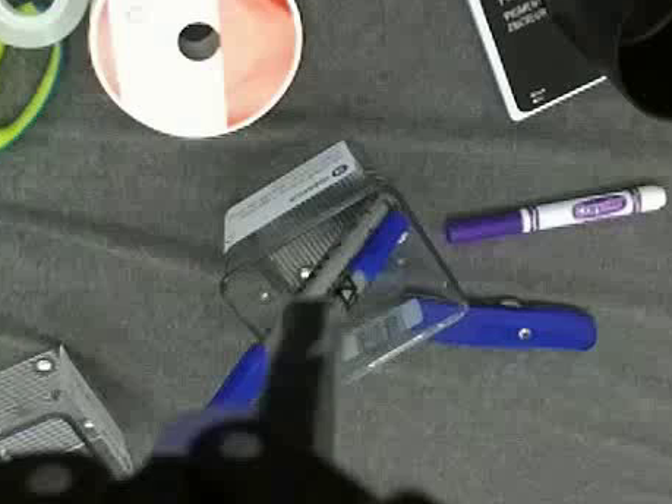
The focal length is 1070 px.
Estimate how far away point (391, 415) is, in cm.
71.0
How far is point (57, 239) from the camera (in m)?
0.579
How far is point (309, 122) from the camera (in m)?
0.581
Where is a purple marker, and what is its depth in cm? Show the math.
Position in the image: (627, 202)
Endpoints: (445, 233), (664, 195)
Size in pixels = sqrt((664 - 445)^2 + (233 - 195)^2) = 222 px
Real size: about 14.1 cm
Distance from the camera = focal length * real size / size in pixels = 1070 * 14.1 / 222 = 68.0 cm
